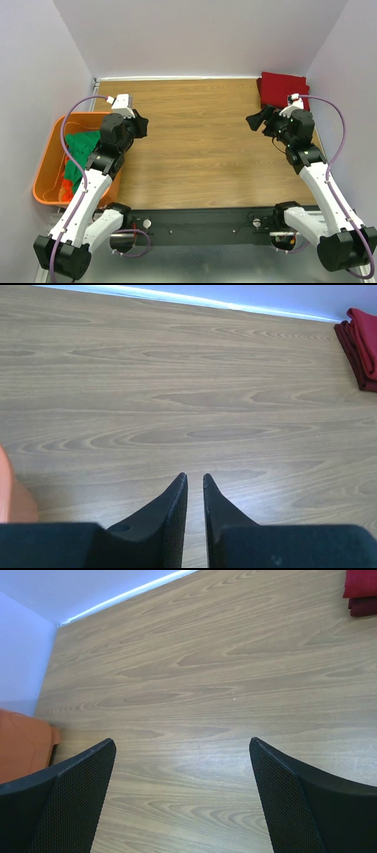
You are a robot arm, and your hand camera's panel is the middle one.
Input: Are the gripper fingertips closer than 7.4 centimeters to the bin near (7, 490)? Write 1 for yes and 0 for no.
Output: 0
